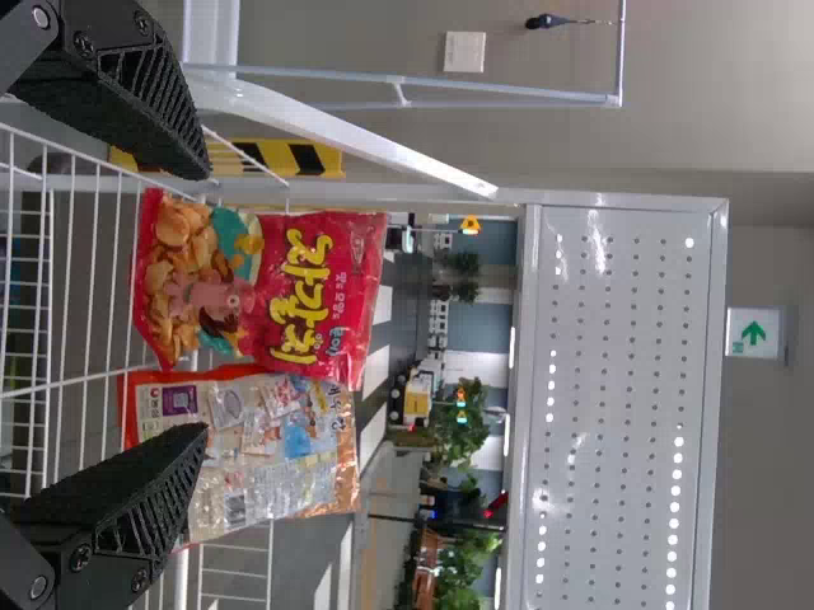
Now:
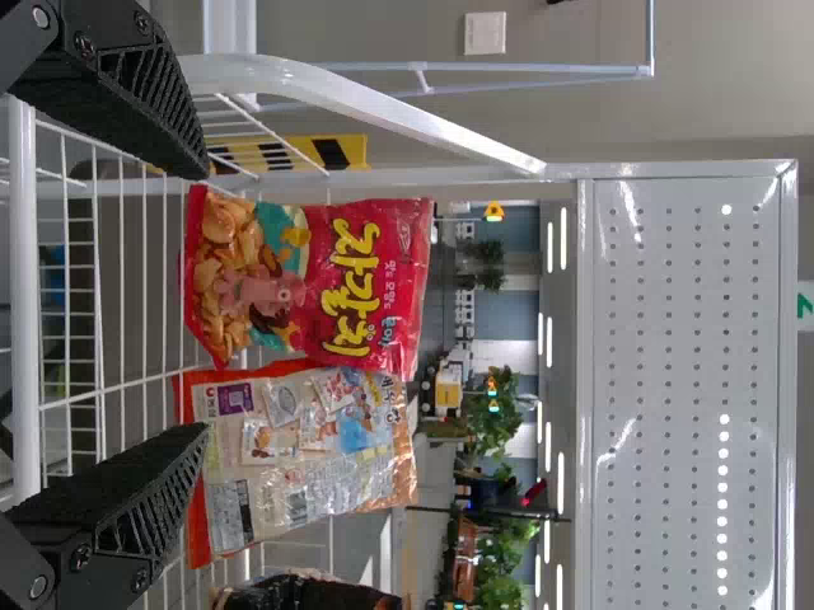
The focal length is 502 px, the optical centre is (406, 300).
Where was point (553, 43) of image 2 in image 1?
[531, 67]
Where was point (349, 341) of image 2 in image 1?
[295, 348]
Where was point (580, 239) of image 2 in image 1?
[527, 262]
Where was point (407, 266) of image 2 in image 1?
[358, 278]
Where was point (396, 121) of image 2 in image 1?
[343, 142]
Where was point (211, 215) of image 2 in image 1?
[166, 218]
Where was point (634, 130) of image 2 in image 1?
[603, 155]
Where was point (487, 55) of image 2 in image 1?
[466, 73]
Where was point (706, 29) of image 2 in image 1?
[675, 65]
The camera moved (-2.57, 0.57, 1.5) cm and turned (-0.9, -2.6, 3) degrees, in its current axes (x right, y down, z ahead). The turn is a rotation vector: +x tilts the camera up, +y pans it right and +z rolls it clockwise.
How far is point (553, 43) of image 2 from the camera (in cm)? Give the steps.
Match in image 1: (531, 67)
Lens distortion: small
Corrected for the turn = (531, 67) rotated by (0.9, 2.6, -3) degrees = (544, 48)
Shift in x = 544 - 553 = -9 px, too small to triangulate
Depth: about 142.3 cm
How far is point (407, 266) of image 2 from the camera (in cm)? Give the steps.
Match in image 1: (358, 278)
Lens distortion: small
Corrected for the turn = (358, 278) rotated by (0.9, 2.6, -3) degrees = (380, 272)
Shift in x = 380 - 407 = -27 px
Pixels from centre = 380 - 406 = -26 px
Depth = (focal length * move right - pixels from centre * move ahead) / shift = (502 * (-2.57) - (-26) * 1.5) / (-27) = (-1290.14 - (-39)) / (-27) = -1251.14 / (-27) = 46.3 cm
